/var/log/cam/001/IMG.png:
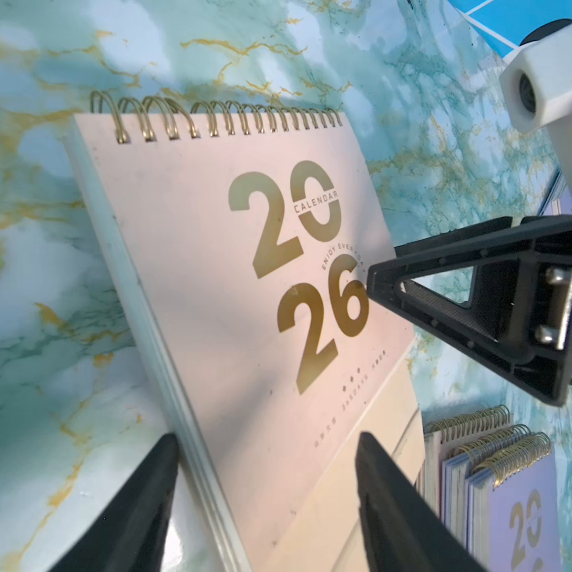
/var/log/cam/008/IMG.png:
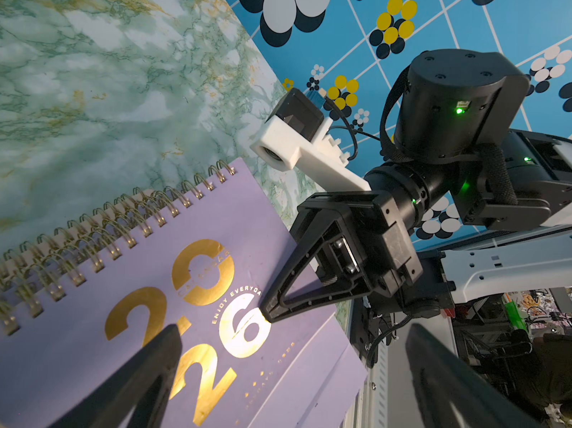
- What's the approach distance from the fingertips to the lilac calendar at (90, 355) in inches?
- 0.5 inches
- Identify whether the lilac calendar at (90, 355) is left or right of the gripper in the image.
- Left
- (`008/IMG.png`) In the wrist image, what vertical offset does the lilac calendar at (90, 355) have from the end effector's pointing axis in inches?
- 1.2 inches down
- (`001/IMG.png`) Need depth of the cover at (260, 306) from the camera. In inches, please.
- 4.8 inches
